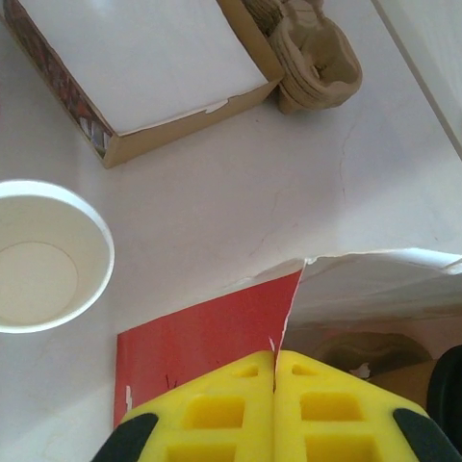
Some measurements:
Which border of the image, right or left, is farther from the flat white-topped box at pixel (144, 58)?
Right.
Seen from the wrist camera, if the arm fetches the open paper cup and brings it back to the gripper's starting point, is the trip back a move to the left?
No.
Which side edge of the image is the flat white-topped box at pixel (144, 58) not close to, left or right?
Right.
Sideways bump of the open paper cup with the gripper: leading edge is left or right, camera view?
Left.
